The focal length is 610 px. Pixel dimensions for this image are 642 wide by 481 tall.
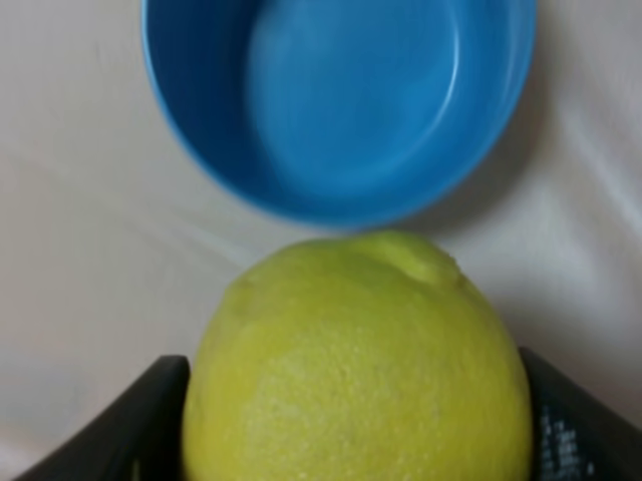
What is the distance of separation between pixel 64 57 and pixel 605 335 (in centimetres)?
23.6

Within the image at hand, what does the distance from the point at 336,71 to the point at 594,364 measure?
15.2 cm

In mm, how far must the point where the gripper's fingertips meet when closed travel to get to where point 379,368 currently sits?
37

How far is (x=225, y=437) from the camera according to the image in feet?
0.29

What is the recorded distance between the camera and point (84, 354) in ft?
0.84

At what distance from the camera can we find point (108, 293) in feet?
0.82

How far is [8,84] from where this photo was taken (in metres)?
0.24

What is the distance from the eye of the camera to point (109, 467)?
3.09 inches

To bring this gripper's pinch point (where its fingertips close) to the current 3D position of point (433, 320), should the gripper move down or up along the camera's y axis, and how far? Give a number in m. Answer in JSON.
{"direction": "up", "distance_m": 0.018}

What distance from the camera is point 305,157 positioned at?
9.15 inches

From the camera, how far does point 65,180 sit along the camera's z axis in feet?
0.81

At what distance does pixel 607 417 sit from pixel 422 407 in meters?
0.04

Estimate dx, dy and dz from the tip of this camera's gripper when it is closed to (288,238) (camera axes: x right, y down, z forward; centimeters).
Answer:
(-1.6, -3.1, 12.3)

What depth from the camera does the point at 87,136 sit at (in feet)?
0.80

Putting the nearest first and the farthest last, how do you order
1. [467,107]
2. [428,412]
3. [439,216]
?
[428,412] < [467,107] < [439,216]

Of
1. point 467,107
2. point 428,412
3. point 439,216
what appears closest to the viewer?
point 428,412

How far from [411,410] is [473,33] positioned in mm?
166

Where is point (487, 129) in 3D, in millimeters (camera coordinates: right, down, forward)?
(51, -35, 192)

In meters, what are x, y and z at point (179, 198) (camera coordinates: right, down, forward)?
(-0.057, -0.017, 0.243)

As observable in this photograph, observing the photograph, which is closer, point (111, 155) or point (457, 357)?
point (457, 357)

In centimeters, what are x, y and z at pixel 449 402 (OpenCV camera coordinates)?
(1.8, 2.3, 8.6)

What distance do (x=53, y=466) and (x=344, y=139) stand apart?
17.3cm

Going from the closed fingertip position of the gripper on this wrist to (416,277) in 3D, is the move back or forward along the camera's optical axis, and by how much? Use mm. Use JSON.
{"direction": "back", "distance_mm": 22}

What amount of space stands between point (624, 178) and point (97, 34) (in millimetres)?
207

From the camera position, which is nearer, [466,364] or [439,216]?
[466,364]

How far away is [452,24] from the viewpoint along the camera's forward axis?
0.22m

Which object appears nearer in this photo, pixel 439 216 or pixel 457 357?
pixel 457 357
